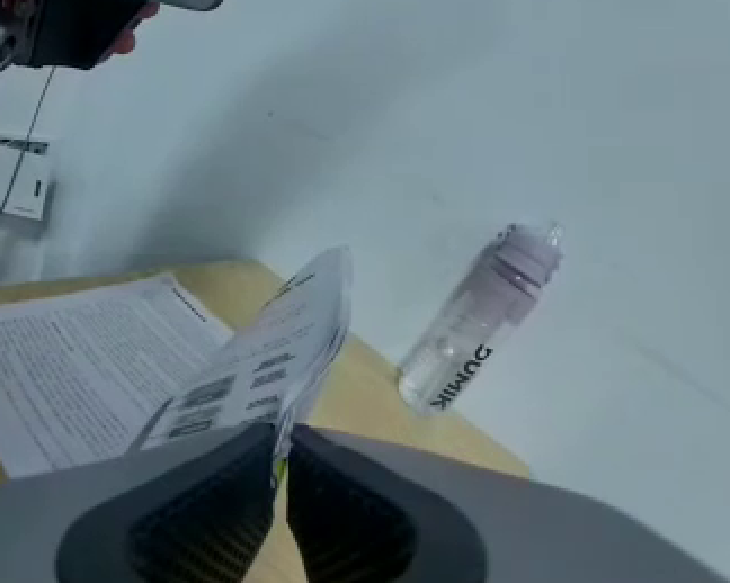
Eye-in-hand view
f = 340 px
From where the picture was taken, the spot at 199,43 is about 0.58 meters away.
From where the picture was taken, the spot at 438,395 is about 0.47 meters away.
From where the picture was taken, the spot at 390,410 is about 0.47 meters away.
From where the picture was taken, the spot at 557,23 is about 0.40 meters away.
